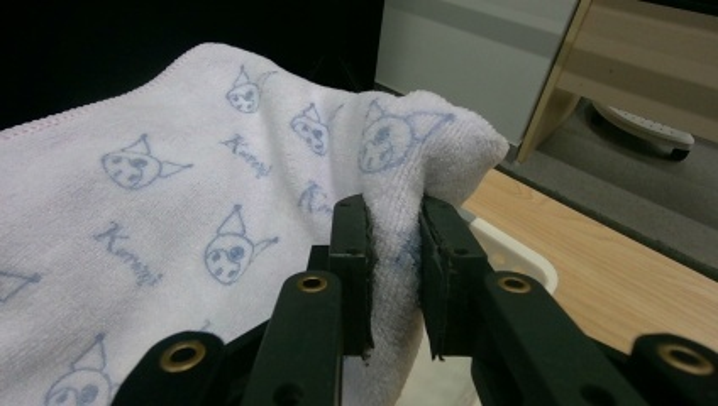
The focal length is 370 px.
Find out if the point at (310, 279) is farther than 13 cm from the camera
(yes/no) no
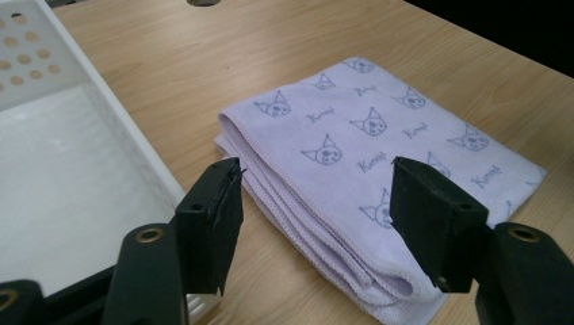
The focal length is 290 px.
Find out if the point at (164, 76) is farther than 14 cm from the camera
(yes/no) yes
